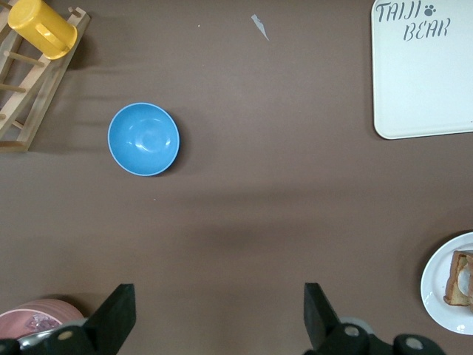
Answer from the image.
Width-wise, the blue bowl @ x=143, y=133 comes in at 13 cm.
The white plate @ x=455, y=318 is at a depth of 58 cm.
